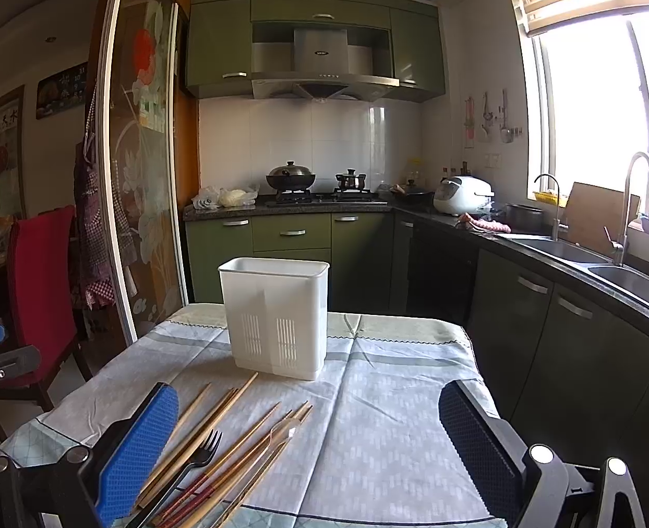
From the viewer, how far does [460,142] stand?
6.524 ft

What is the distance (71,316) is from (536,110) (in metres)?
2.51

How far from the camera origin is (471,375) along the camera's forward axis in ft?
1.42

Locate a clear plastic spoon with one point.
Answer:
[281,432]

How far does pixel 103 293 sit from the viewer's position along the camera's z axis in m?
1.23

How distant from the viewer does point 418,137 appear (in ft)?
7.95

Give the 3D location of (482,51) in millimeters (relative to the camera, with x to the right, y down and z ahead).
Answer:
(1026, -1393, 1558)

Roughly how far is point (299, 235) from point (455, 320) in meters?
1.03

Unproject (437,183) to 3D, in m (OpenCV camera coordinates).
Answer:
(0.828, -0.598, 2.206)

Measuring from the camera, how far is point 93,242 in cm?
107.2

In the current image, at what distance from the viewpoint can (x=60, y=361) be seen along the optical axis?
94.3 cm

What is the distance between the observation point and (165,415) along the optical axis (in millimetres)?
93

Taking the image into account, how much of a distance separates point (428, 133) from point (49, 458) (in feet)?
8.87

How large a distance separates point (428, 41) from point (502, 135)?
3.050ft

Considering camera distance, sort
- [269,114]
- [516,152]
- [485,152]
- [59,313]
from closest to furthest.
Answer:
1. [59,313]
2. [516,152]
3. [485,152]
4. [269,114]

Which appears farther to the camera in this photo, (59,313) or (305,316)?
(59,313)

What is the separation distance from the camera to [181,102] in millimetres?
1790

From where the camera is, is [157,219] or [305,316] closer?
[305,316]
